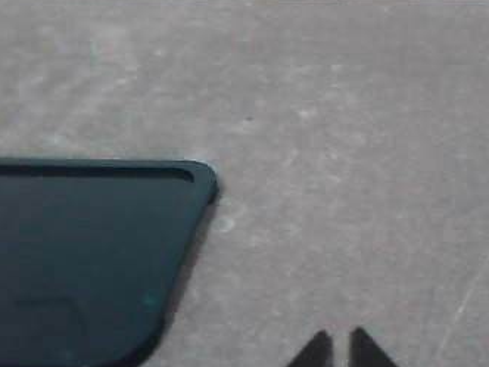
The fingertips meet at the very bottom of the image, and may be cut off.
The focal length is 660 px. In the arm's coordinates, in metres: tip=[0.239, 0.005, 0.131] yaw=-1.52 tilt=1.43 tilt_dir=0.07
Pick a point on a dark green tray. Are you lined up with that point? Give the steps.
Dark green tray: at (3, 268)
Going straight down, the gripper lands: below the image
Offset right in the image ≈ -0.171 m
Offset up in the image ≈ 0.171 m
Image right, in the arm's axes = (cos(yaw), sin(yaw)) = (cos(-1.52), sin(-1.52)) = (0.051, -0.999)
Image up, in the arm's axes = (-sin(yaw), cos(yaw)) = (0.999, 0.051)
Move = offset right * image right + offset up * image up = -0.171 * (0.051, -0.999) + 0.171 * (0.999, 0.051) = (0.162, 0.180) m
Target = tip + move = (0.239, 0.005) + (0.162, 0.180) = (0.401, 0.185) m
Distance to move = sqrt(0.162^2 + 0.180^2) = 0.242 m
Lined up (within 0.02 m)? 0.242 >= 0.02, so no
